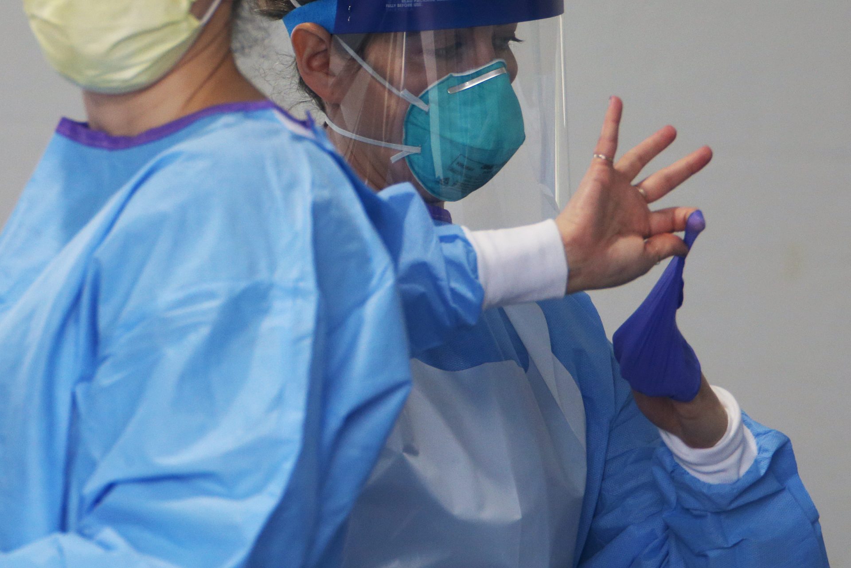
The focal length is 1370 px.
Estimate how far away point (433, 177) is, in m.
1.396
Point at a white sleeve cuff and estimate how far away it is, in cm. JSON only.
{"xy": [520, 263], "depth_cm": 115.4}
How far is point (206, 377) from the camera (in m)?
0.957
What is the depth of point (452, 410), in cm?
136.9
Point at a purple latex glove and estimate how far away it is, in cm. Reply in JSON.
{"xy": [660, 336], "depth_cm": 134.7}
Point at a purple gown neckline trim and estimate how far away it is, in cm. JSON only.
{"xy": [153, 133], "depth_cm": 103.6}
